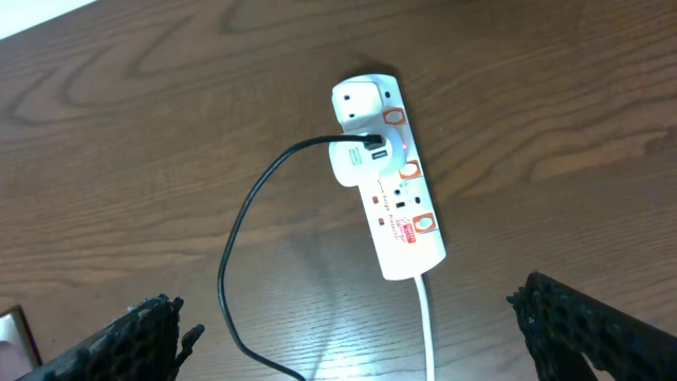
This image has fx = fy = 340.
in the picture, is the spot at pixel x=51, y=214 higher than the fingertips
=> yes
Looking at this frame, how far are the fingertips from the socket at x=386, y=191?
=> ~9.9 inches
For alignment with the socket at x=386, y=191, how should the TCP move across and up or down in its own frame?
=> 1.9 inches right, 2.8 inches down
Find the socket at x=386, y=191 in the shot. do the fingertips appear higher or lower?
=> lower
